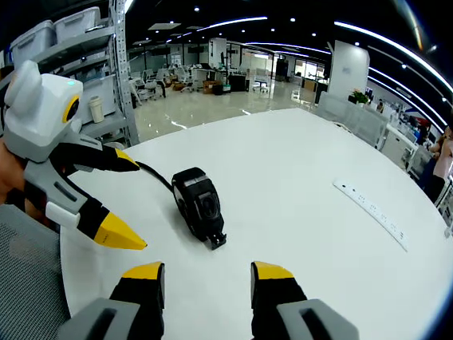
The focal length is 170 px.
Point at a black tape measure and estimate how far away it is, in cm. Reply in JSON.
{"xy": [194, 192], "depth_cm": 20.2}
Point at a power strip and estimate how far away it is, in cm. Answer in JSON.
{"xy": [340, 186], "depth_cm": 32.2}
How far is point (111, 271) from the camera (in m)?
0.189
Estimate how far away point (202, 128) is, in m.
0.539
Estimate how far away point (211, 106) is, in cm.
331.4
